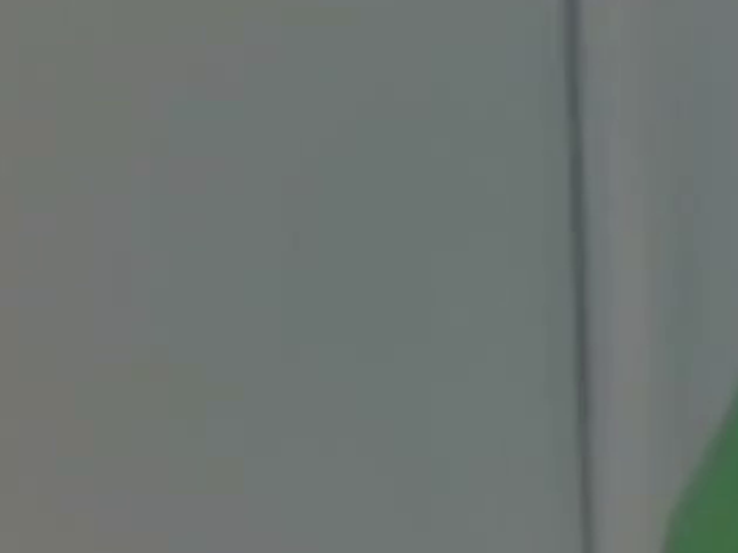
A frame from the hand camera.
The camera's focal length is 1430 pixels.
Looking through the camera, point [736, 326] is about 345mm away.
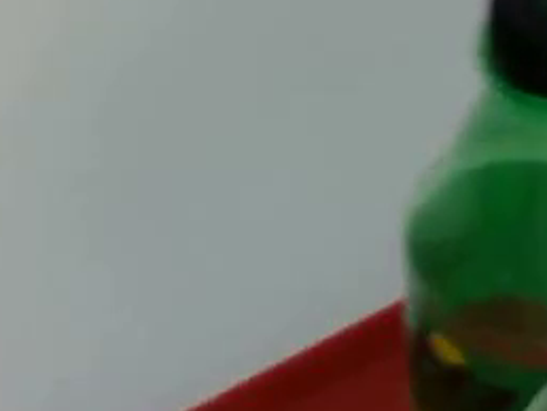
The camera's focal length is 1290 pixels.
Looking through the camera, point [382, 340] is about 467mm away.
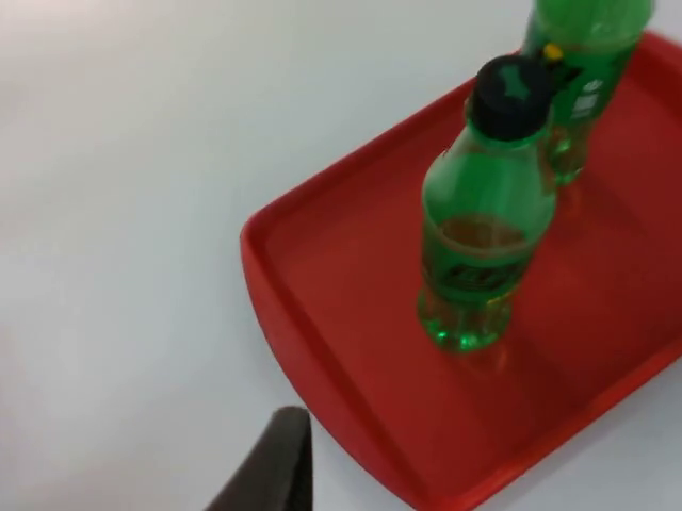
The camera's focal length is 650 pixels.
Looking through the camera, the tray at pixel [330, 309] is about 467mm away.
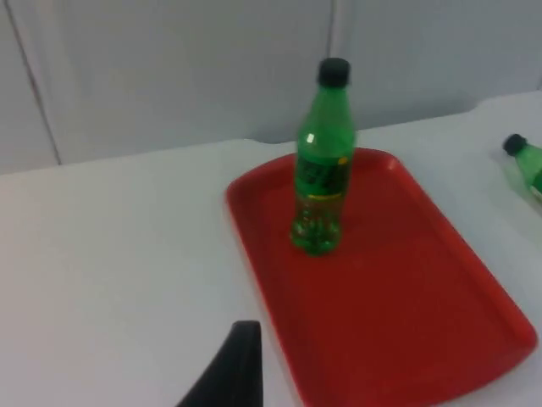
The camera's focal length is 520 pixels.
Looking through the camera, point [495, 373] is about 505mm away.
